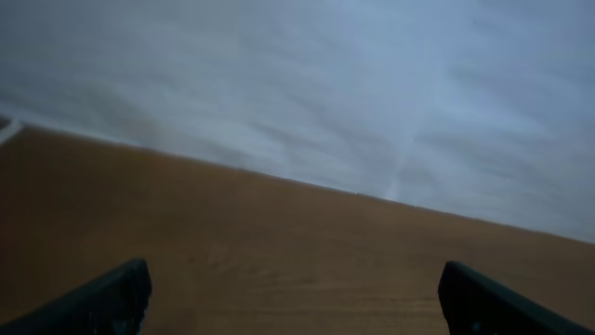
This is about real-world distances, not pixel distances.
1. Please give distance of the point at [469, 203] from the point at [470, 177]. Reply in plain English.
Measured point to point, the point at [469, 203] and the point at [470, 177] are 7.2 centimeters apart.
2. how far apart the point at [586, 125] and the point at [123, 18]
Reply in plain English.
distance from the point at [586, 125] to the point at [123, 18] is roughly 90.3 centimeters
3. The point at [380, 221]: more than 100 centimeters from the lens or not?
Nope.
4. Work out how far the point at [380, 221] is from the point at [482, 267]. Reply in plain English.
The straight-line distance between the point at [380, 221] and the point at [482, 267] is 19.9 centimeters.
5. Compare the depth of the point at [470, 177] and the point at [482, 267]; which is closer to the camera? Reply in plain English.
The nearer to the camera, of the point at [470, 177] and the point at [482, 267], is the point at [482, 267].
6. What is the depth value of the point at [123, 18]? Reply in plain English.
The z-distance from the camera to the point at [123, 18] is 52.5 centimeters.
7. Of the two, the point at [469, 203] and the point at [450, 37], which is closest to the camera? Reply in plain English.
Comparing the point at [469, 203] and the point at [450, 37], the smaller distance from the camera belongs to the point at [450, 37].
8. Estimate how far from the lens the point at [586, 125] is. Reply in plain English.
In camera coordinates, the point at [586, 125] has a depth of 59.5 centimeters.
